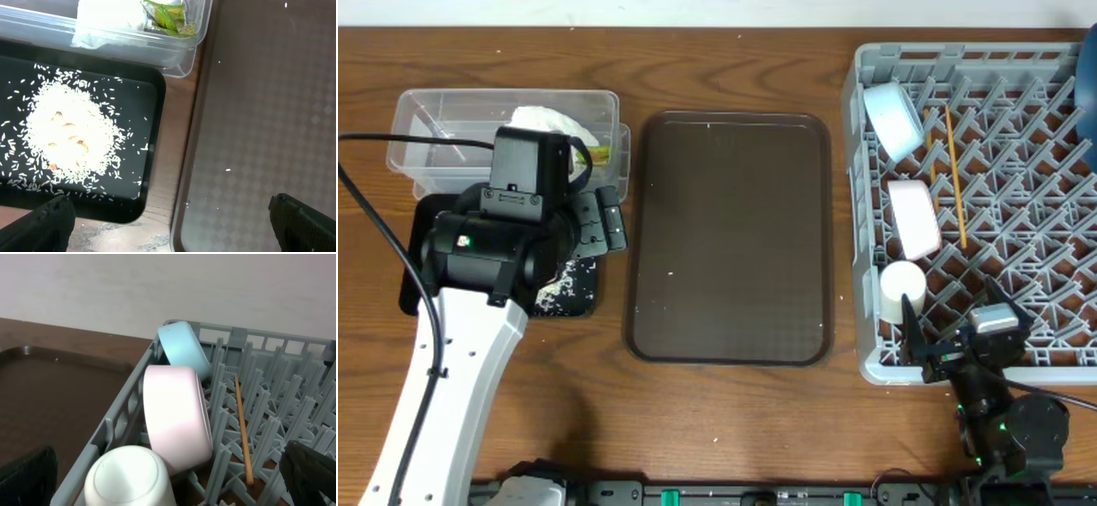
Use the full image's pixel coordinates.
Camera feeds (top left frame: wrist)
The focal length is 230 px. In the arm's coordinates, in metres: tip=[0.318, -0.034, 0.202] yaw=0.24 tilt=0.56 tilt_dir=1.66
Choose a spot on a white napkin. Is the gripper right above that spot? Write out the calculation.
White napkin: at (109, 14)
Going straight down, the gripper lands at: (154, 167)
Gap right in the picture ≈ -0.064 m
Gap up in the picture ≈ 0.201 m
Picture right, in the arm's axes = (cos(yaw), sin(yaw)) = (cos(0.24), sin(0.24)) = (0.971, 0.238)
Picture up, in the arm's axes = (-sin(yaw), cos(yaw)) = (-0.238, 0.971)
Move = gap right · picture right + gap up · picture up = -0.064 · (0.971, 0.238) + 0.201 · (-0.238, 0.971) = (-0.110, 0.180) m
Goal = tip + move = (0.318, -0.034) + (-0.110, 0.180) = (0.208, 0.146) m
Length of the move = √((-0.110)² + 0.180²) = 0.211 m
Lined up (within 0.02 m)? 0.211 ≥ 0.02, so no
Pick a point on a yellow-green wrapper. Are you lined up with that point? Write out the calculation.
Yellow-green wrapper: at (168, 15)
Going straight down, the gripper lands at: (154, 167)
Gap right in the picture ≈ 0.008 m
Gap up in the picture ≈ 0.147 m
Picture right, in the arm's axes = (cos(yaw), sin(yaw)) = (cos(0.24), sin(0.24)) = (0.971, 0.238)
Picture up, in the arm's axes = (-sin(yaw), cos(yaw)) = (-0.238, 0.971)
Move = gap right · picture right + gap up · picture up = 0.008 · (0.971, 0.238) + 0.147 · (-0.238, 0.971) = (-0.027, 0.145) m
Goal = tip + move = (0.318, -0.034) + (-0.027, 0.145) = (0.291, 0.111) m
Length of the move = √((-0.027)² + 0.145²) = 0.147 m
Lined up (within 0.02 m)? 0.147 ≥ 0.02, so no
